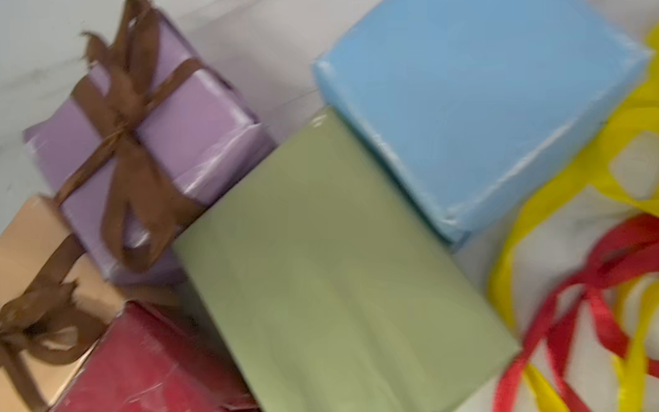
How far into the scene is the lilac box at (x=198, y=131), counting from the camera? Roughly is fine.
Roughly 10in.

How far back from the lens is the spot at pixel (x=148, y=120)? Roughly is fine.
Roughly 11in.

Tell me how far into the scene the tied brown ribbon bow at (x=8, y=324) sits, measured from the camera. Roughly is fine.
11in.

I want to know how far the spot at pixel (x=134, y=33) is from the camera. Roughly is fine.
11in from the camera.

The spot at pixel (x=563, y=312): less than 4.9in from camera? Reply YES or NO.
NO.

